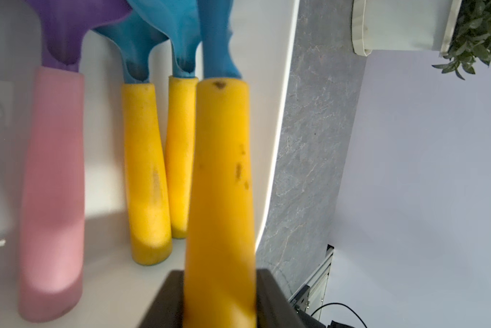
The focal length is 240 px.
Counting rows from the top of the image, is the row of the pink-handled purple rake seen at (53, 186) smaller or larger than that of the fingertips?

smaller

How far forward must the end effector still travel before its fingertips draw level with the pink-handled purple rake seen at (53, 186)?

roughly 1.8 centimeters

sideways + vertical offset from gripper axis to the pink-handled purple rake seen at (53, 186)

left 6.5 centimeters and up 3.0 centimeters

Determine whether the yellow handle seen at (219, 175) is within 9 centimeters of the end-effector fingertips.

yes

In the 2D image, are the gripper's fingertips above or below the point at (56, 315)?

above

